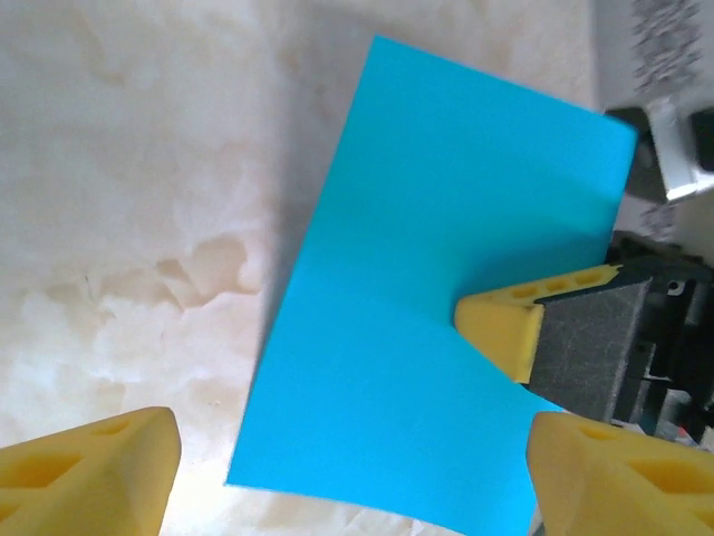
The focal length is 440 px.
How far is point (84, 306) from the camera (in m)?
0.146
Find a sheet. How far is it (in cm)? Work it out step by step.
Location: (424, 280)
Edges: (375, 509), (496, 79)
Size in pixels = sqrt((496 - 375)**2 + (509 - 79)**2) = 447 px
True size ~ 19.3 cm
Depth = focal length * true size / size in pixels = 440 * 19.3 / 447 = 19.0 cm
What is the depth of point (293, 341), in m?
0.187
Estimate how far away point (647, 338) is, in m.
0.162
